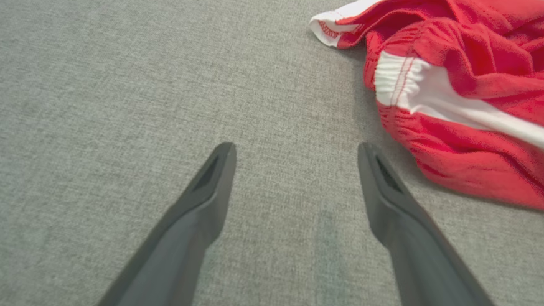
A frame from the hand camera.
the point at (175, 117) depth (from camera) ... 147 mm
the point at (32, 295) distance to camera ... 105 mm
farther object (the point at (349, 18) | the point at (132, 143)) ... The point at (349, 18)
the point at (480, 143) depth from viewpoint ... 132 mm
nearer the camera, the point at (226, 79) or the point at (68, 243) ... The point at (68, 243)
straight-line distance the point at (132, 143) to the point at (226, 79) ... 58 mm
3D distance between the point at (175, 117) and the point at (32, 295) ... 85 mm
